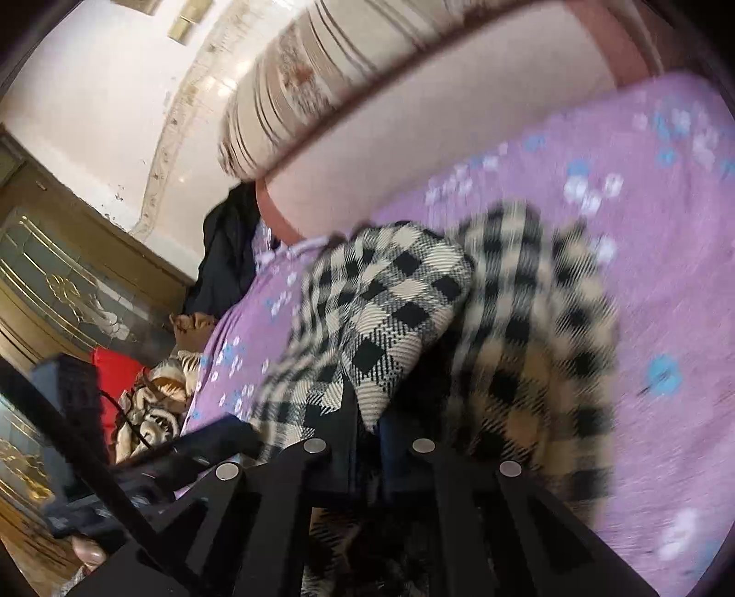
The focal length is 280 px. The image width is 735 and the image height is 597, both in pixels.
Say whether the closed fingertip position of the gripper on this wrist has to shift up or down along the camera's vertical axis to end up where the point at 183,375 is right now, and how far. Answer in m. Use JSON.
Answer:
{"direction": "down", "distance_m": 0.116}

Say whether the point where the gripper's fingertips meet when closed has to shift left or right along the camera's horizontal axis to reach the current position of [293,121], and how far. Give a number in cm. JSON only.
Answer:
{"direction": "left", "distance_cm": 11.5}

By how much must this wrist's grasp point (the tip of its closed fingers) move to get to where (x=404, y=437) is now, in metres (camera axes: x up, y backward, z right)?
(-0.002, 0.047, 0.012)

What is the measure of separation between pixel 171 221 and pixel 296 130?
103.0 cm

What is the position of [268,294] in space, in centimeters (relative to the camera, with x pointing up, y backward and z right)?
(4.4, -58.7, -20.4)

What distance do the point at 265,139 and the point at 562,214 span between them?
0.467m

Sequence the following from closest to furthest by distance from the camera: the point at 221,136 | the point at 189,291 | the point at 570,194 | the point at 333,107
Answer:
the point at 570,194, the point at 333,107, the point at 221,136, the point at 189,291

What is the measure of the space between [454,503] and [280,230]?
62.1 centimetres

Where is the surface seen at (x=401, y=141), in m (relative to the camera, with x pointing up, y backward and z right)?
(0.261, -0.366, 0.058)

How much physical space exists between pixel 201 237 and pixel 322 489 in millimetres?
1344

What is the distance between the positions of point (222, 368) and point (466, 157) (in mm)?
598

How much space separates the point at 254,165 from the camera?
0.456 metres

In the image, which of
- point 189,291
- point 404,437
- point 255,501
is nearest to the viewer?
point 255,501

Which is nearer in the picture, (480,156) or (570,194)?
(570,194)

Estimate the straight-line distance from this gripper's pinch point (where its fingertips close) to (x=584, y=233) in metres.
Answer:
0.188

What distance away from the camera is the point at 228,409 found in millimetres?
427

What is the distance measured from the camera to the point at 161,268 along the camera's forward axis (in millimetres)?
1132

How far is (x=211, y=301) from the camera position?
64.7 cm

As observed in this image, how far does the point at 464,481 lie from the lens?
0.060 metres

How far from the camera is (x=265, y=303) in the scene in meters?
0.569

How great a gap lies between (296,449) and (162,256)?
1494 mm

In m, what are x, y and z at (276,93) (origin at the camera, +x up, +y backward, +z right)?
(0.378, -0.357, -0.149)

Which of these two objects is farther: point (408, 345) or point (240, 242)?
point (240, 242)

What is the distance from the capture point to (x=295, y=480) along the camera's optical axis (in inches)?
2.45

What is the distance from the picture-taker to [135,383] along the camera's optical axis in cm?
56.4

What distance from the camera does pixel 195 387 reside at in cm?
57.0

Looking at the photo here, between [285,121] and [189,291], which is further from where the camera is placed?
[189,291]
